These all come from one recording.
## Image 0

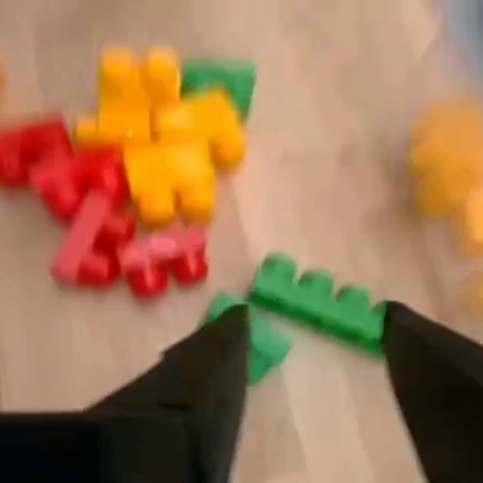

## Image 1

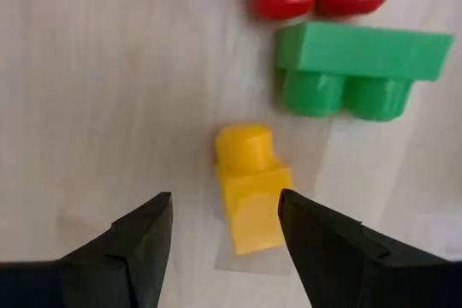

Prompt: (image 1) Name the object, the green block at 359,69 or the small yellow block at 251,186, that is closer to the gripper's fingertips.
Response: the small yellow block

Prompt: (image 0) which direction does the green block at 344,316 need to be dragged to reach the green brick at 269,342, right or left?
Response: left

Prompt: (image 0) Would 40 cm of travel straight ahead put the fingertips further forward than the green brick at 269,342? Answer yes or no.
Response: yes

